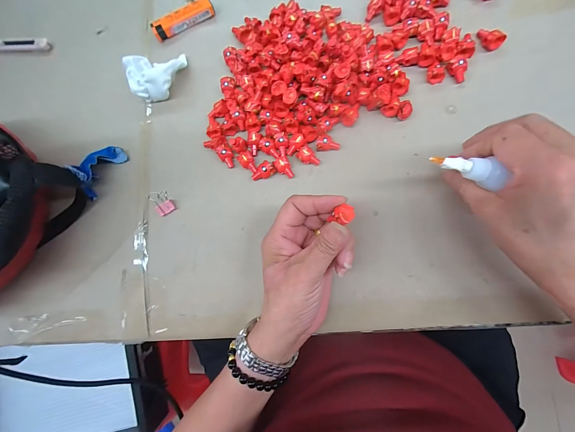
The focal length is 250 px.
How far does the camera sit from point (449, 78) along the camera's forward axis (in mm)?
262

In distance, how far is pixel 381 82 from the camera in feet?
0.849

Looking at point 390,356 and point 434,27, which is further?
point 390,356

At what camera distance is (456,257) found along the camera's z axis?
23.6 centimetres

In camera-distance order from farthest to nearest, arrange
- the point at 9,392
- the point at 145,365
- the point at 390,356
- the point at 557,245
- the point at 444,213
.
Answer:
the point at 9,392 > the point at 145,365 > the point at 390,356 > the point at 444,213 > the point at 557,245

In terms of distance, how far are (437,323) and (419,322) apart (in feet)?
0.056

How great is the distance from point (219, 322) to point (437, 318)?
0.730 feet

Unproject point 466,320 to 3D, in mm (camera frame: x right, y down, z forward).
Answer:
(174, 101, 237)

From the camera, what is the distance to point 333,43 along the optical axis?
0.255 metres

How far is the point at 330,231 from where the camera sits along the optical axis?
7.66 inches

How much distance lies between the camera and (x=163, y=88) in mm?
284

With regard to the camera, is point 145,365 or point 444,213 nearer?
point 444,213

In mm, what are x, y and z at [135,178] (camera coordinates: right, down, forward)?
(-177, -44, 286)

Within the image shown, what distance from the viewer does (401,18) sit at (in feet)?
0.916

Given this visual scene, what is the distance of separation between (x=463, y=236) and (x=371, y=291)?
0.102 meters

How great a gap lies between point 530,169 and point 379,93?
0.144 meters

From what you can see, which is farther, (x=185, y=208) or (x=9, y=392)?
(x=9, y=392)

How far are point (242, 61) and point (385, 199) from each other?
8.88 inches

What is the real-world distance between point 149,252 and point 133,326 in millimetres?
82

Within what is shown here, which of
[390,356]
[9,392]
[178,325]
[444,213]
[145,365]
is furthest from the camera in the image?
[9,392]

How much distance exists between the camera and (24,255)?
25.6cm

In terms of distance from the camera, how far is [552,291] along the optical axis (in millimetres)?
169

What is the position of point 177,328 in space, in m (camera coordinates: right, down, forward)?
(-0.121, 0.123, 0.269)
